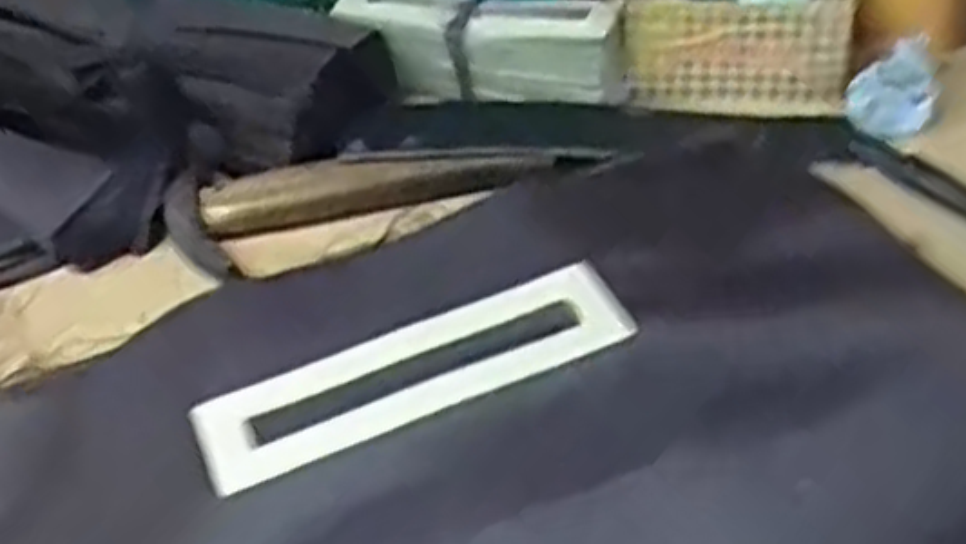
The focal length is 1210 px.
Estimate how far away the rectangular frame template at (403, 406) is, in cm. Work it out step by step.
Opposite edges: (202, 453), (615, 296)
Actual span: about 16.3 cm
Span in the image = sqrt((615 - 202)^2 + (453 - 296)^2) = 442 px
Depth = focal length * actual span / span in the image = 1210 * 16.3 / 442 = 44.6 cm
